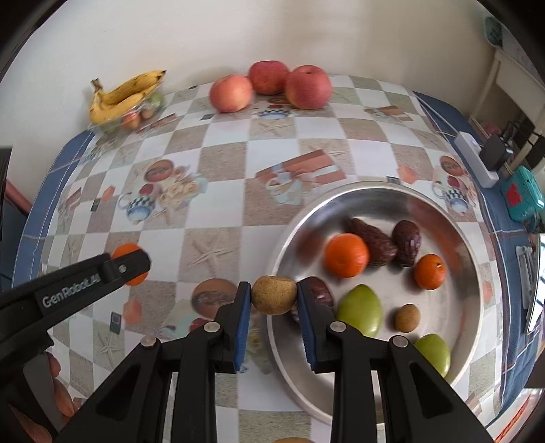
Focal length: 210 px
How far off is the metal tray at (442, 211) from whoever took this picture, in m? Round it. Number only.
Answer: 0.18
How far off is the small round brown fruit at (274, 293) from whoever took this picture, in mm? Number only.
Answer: 112
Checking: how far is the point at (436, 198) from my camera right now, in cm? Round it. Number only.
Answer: 22
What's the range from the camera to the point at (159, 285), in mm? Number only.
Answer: 202
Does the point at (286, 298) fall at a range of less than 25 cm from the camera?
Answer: Yep
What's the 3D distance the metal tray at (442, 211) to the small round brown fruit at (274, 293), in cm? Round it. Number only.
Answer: 21
